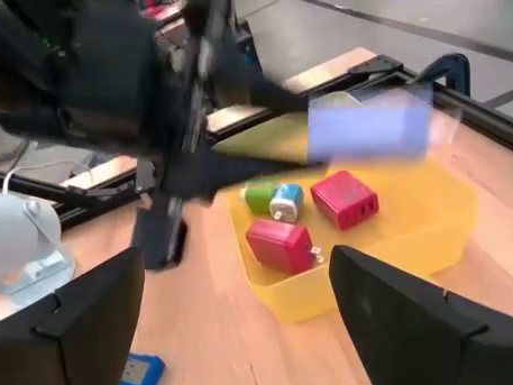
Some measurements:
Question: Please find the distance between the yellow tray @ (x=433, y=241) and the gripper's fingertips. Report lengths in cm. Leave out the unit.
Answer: 23.5

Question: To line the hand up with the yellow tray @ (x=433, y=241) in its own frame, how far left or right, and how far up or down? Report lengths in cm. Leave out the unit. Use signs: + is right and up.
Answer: [16.3, -7.2]

